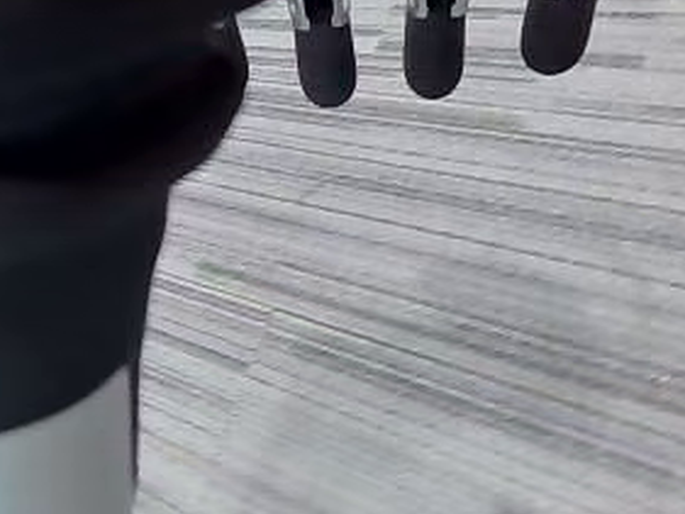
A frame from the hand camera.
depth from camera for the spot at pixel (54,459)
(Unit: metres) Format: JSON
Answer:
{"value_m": 0.072}
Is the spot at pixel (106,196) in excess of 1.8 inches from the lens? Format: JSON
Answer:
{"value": true}
